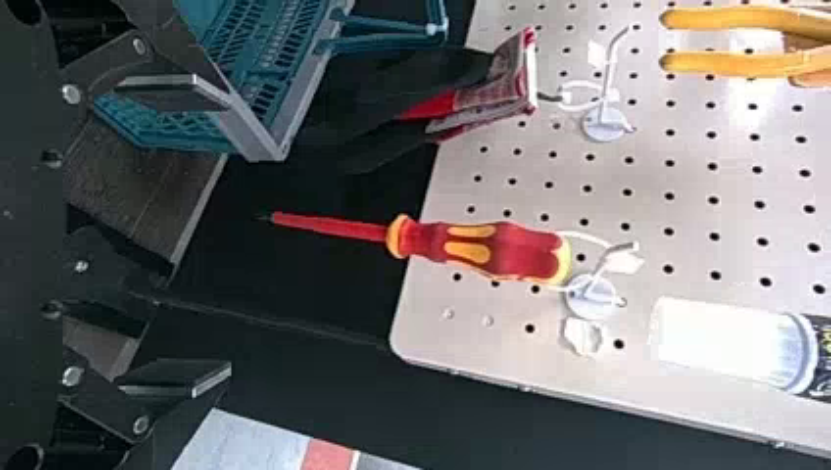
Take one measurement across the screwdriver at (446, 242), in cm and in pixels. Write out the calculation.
True size ≈ 19.0 cm
Endpoints: (270, 220), (570, 259)
Size in pixels = √((570 − 270)² + (259 − 220)²) = 303 px
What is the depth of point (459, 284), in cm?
32.1
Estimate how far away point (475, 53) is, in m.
0.34
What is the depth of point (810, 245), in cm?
28.8
